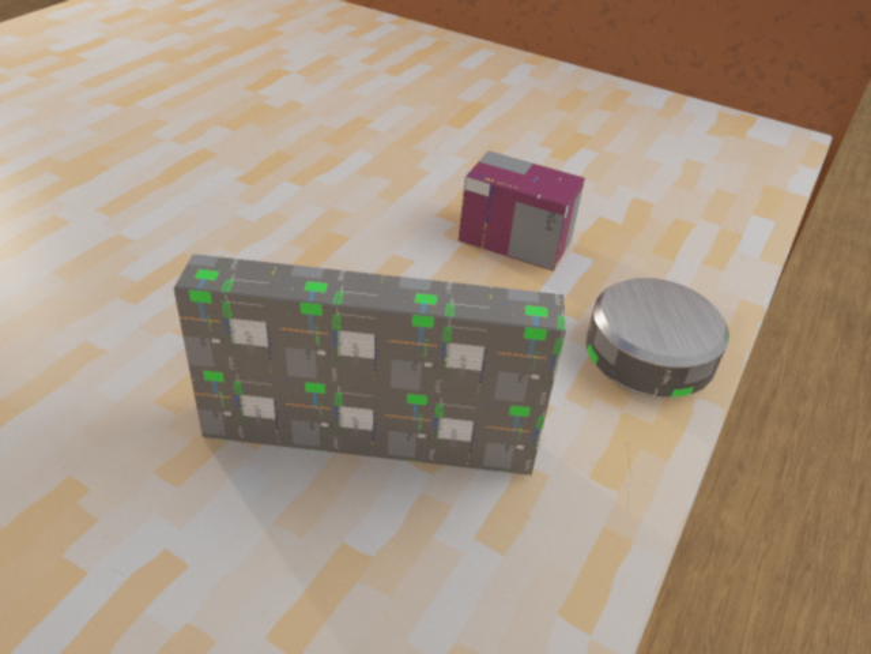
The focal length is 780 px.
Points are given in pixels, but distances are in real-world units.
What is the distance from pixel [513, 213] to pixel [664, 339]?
150 mm

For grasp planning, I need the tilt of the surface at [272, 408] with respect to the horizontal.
90°

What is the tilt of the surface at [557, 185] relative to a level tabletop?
0°

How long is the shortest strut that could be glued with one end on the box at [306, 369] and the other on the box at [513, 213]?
165 mm

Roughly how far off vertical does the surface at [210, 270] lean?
90°

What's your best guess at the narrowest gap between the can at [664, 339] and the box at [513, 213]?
59 mm

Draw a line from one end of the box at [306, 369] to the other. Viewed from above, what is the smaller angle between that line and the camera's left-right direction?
5°

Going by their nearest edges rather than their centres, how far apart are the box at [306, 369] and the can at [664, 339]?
72 mm

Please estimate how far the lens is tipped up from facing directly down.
49°

